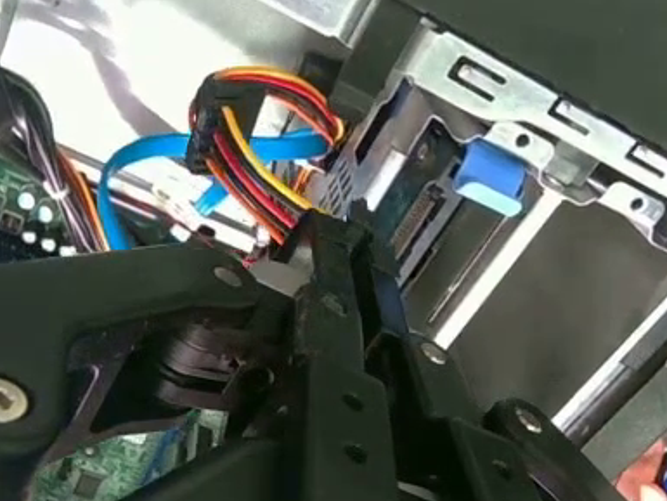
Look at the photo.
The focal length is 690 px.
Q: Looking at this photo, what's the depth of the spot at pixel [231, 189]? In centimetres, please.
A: 16.8 centimetres
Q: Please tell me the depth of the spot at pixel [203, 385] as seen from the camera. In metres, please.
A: 0.109 metres
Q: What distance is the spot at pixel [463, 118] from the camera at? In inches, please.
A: 6.8 inches
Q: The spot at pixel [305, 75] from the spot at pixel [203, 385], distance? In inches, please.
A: 7.7 inches
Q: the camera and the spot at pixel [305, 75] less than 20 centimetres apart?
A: No
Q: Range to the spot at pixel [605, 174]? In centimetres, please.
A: 17.6 centimetres
